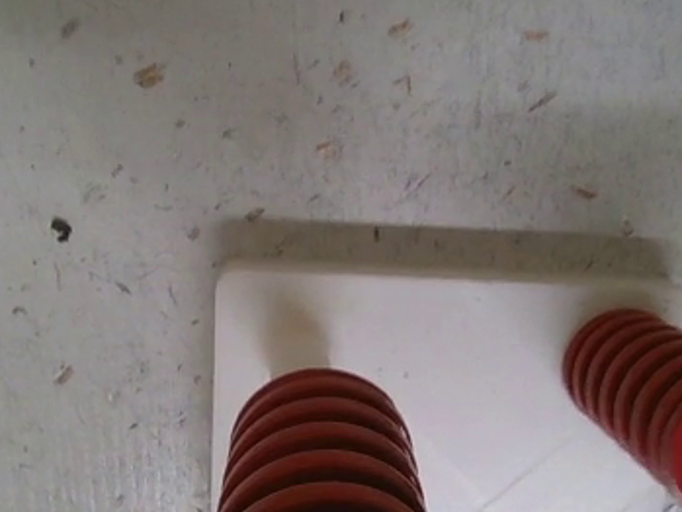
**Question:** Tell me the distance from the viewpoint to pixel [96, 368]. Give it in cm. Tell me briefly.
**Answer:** Looking through the camera, pixel [96, 368] is about 19.1 cm away.

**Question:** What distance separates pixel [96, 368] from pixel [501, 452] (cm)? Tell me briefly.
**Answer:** The Euclidean distance from pixel [96, 368] to pixel [501, 452] measures 10.6 cm.

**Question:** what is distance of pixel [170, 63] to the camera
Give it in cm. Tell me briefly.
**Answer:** Pixel [170, 63] is at a depth of 17.9 cm.

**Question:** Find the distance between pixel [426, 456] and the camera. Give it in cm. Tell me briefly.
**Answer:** In this image, the depth of pixel [426, 456] is roughly 19.4 cm.

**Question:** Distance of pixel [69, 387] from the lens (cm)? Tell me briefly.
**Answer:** Looking through the camera, pixel [69, 387] is about 19.1 cm away.

